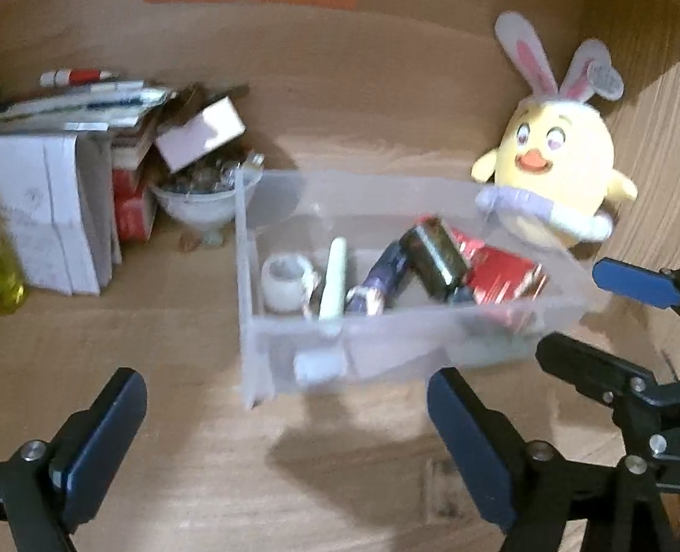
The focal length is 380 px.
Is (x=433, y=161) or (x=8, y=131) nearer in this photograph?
(x=8, y=131)

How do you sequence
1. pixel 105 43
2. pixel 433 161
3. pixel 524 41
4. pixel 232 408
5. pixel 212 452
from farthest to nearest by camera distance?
1. pixel 433 161
2. pixel 524 41
3. pixel 105 43
4. pixel 232 408
5. pixel 212 452

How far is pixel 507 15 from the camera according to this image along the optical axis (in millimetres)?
327

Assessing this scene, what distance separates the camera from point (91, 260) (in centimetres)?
23.2

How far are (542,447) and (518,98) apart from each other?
47.6 centimetres

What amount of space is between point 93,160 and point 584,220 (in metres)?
0.44

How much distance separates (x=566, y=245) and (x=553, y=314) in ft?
0.60

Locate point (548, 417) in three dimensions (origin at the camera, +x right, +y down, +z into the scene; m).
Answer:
(0.159, 0.104, 0.237)

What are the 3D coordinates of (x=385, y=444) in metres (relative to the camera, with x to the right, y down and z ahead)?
(0.030, 0.101, 0.210)

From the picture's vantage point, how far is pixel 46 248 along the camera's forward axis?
0.22 m

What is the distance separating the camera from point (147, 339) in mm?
236

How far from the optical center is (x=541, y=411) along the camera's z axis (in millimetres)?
242

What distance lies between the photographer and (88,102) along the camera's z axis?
0.21 metres

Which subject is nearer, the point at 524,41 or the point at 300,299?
the point at 300,299

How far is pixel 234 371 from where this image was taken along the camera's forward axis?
0.763 ft

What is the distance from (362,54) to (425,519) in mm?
402

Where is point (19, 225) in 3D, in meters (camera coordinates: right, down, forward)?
(-0.233, -0.037, 0.202)

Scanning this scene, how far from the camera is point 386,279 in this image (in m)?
0.28

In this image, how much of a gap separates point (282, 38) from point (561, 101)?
30.9 cm

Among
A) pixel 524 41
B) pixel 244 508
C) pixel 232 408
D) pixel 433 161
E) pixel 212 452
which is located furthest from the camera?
pixel 433 161

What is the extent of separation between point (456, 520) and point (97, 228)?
0.31 metres

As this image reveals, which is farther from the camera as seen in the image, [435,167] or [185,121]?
[435,167]

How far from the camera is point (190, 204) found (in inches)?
11.47
